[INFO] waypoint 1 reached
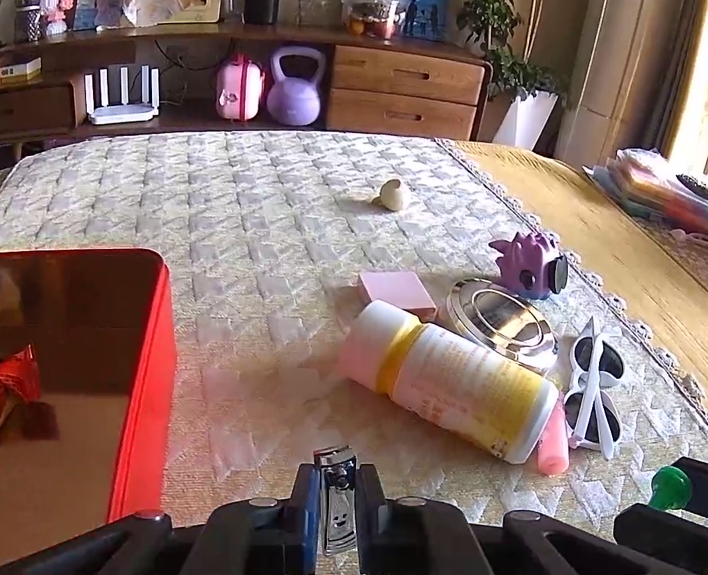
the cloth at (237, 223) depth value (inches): 16.5
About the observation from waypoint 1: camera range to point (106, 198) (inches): 17.1
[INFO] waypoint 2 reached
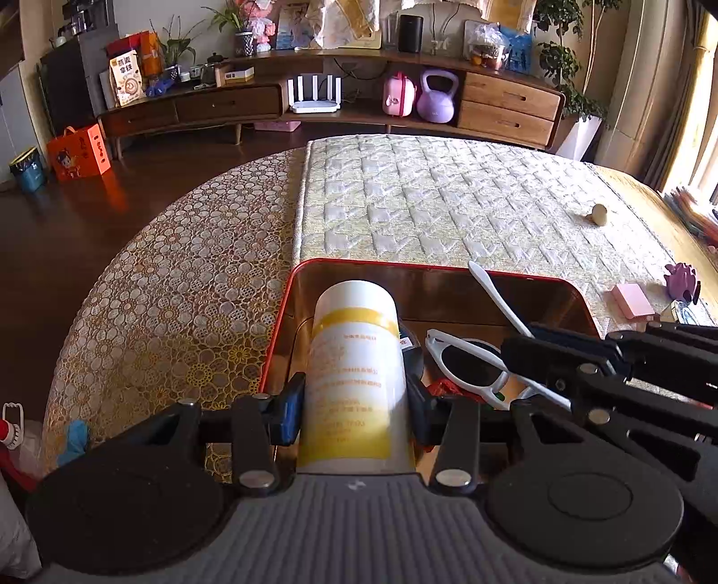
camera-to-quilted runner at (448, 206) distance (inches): 13.7
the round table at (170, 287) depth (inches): 10.5
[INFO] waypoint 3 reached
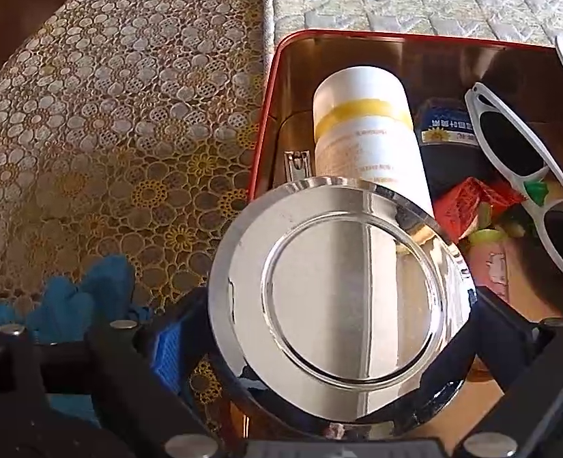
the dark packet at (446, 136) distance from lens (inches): 9.2
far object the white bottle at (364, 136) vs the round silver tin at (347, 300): white bottle
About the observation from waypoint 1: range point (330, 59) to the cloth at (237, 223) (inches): 53.0
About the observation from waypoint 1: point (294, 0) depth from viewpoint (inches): 68.0
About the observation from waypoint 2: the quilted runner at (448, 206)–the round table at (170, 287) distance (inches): 11.5
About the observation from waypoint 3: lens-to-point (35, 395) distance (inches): 2.9
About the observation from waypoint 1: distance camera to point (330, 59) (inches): 62.0
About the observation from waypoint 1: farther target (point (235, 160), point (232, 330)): point (235, 160)
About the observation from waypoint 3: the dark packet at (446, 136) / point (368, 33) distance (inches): 2.4
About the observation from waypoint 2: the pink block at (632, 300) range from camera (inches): 9.9
